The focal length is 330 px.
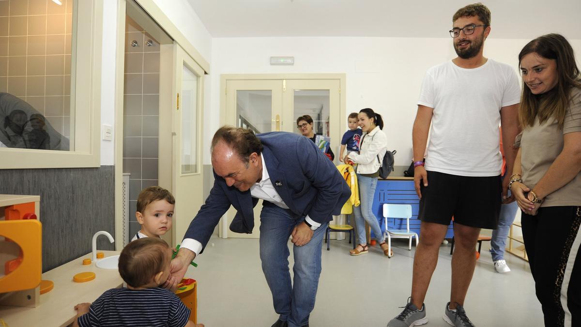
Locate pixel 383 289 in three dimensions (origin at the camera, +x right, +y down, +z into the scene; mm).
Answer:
(663, 895, 2342)

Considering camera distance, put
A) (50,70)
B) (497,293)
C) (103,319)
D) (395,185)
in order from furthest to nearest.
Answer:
(395,185)
(497,293)
(50,70)
(103,319)

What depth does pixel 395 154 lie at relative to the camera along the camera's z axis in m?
4.09

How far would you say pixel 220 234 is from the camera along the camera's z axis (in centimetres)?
406

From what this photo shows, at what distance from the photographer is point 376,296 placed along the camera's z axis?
2.20 metres

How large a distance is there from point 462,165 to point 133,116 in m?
3.15

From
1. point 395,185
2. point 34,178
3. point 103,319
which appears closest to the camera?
point 103,319

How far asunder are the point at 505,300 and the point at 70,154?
8.86ft

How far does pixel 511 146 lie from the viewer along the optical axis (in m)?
1.59

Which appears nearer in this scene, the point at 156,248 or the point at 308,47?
the point at 156,248

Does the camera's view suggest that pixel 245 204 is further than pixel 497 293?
No

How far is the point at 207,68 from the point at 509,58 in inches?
145

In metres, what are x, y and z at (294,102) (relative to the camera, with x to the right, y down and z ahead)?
(0.05, -0.76, 4.10)

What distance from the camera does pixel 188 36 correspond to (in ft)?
10.7

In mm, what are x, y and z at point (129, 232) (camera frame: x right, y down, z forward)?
(-1734, 743, 3559)

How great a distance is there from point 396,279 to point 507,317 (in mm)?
786

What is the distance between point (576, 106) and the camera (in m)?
1.15

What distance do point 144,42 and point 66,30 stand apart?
1.72 meters

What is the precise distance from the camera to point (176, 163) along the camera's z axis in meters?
3.01

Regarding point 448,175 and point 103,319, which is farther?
point 448,175

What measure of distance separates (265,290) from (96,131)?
145 cm

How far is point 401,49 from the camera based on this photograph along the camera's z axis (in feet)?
13.4

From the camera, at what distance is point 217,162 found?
1212mm
